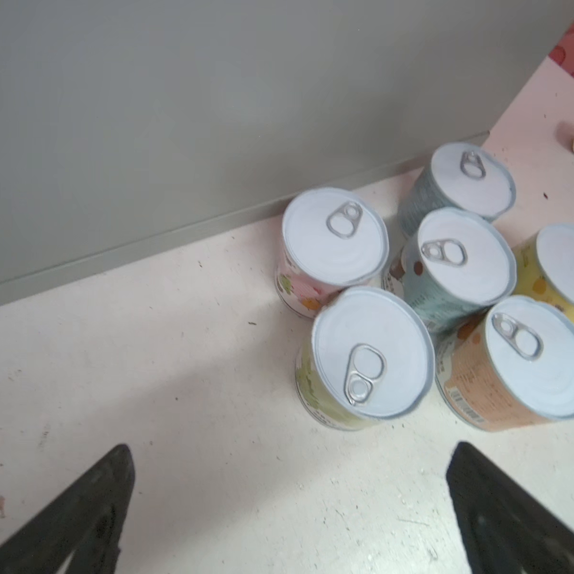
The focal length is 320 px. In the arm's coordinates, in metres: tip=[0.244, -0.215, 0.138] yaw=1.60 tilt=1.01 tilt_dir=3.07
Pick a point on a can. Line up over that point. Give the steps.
Can: pixel (365, 357)
Spot straight below the gripper: (253, 476)
Gap right in the picture ≈ 0.057 m
Gap up in the picture ≈ 0.055 m
Picture right, in the arm's axes = (cos(yaw), sin(yaw)) = (cos(1.60), sin(1.60)) = (-0.029, 1.000)
Picture up, in the arm's axes = (-sin(yaw), cos(yaw)) = (-1.000, -0.029)
Move = gap right * picture right + gap up * picture up = 0.057 * (-0.029, 1.000) + 0.055 * (-1.000, -0.029) = (-0.057, 0.055) m
Target = tip + move = (0.244, -0.215) + (-0.057, 0.055) = (0.187, -0.160) m
Length of the move = sqrt((-0.057)^2 + 0.055^2) = 0.079 m
Lined up before moving (within 0.02 m)? 0.079 >= 0.02, so no
